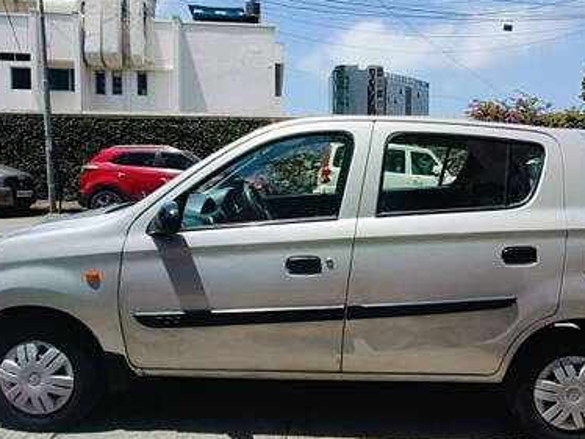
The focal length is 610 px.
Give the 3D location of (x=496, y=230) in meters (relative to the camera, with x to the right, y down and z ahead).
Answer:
(1.08, 0.06, 3.18)

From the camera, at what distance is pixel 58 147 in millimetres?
18230

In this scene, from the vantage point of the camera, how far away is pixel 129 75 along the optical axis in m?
34.7

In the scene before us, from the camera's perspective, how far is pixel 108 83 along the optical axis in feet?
114

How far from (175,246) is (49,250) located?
2.36 feet

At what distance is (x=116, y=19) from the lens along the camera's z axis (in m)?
32.8

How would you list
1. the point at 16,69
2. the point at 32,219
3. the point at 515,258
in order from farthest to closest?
the point at 16,69
the point at 32,219
the point at 515,258

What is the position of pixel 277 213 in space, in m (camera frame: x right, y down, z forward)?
(-0.08, -0.04, 3.45)

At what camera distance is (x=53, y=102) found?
114ft

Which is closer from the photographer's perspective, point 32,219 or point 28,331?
point 28,331

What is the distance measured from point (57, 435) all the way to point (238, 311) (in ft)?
4.13

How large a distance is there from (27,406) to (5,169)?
496 inches

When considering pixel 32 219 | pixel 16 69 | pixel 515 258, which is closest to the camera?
pixel 515 258

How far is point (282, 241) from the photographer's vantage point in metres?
3.24

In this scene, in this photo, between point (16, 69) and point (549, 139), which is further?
point (16, 69)

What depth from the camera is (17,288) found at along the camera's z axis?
3.41 m

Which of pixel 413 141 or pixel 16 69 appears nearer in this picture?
pixel 413 141

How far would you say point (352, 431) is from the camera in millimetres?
3544

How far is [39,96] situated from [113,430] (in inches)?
1294

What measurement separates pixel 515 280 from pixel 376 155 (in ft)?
3.25

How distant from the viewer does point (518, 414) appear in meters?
3.36

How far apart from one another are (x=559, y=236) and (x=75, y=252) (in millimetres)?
2594

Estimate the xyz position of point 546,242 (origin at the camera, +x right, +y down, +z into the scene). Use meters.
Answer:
(1.35, 0.12, 3.17)
